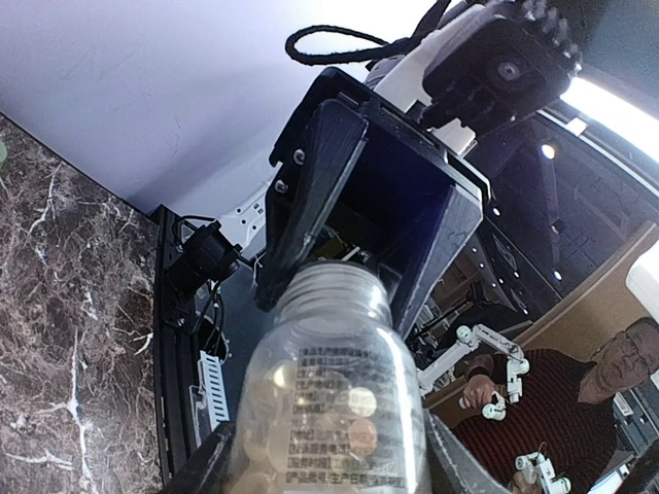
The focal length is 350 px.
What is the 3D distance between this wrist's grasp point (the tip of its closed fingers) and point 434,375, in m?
1.085

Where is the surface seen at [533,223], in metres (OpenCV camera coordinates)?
(3.124, -0.366, 4.531)

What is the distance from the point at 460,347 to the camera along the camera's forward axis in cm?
103.0

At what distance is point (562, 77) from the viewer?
0.084 meters

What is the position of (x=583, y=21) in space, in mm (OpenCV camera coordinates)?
(2292, -1986, 2030)

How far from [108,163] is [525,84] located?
2.364 feet

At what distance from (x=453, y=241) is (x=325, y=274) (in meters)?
0.061

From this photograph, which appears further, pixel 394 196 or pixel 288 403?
pixel 394 196

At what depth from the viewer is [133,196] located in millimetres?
677

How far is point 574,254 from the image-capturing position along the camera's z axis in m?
3.954

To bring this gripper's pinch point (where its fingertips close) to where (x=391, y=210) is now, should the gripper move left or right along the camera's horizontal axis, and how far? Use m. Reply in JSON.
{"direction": "right", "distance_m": 0.032}

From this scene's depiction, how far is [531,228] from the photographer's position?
4.636m

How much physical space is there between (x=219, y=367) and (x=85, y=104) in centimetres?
53.2

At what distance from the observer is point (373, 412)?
2.81 inches

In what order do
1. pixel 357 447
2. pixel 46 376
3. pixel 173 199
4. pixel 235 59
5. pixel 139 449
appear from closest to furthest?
pixel 357 447 < pixel 46 376 < pixel 139 449 < pixel 235 59 < pixel 173 199

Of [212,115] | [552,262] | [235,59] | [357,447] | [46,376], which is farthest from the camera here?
[552,262]

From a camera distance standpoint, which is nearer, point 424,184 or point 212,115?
point 424,184

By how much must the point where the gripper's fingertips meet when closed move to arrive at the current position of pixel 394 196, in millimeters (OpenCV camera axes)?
(32, -79, 71)

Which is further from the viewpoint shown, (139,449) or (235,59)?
(235,59)

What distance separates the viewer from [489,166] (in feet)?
2.361

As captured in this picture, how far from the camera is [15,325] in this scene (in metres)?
0.279

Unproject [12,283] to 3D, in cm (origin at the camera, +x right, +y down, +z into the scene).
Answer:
(-35.9, 4.0, 30.2)

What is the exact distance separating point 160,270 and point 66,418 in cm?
33.0

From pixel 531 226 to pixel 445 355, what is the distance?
454.5cm

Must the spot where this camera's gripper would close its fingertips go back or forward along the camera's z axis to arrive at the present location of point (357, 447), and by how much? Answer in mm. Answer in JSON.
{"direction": "back", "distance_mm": 29}

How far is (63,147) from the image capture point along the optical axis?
1.788 ft

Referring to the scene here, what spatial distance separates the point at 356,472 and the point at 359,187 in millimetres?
129
